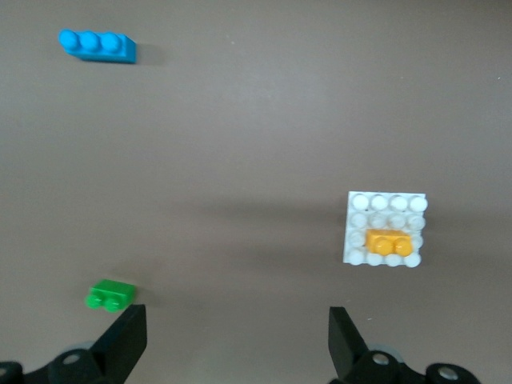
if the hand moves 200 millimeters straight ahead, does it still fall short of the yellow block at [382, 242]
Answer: yes
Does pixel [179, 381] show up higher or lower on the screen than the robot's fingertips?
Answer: lower
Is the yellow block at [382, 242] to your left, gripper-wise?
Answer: no
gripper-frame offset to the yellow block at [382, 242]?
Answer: right 203 millimeters, down 38 millimeters, forward 315 millimeters
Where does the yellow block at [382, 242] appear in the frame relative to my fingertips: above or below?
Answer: above
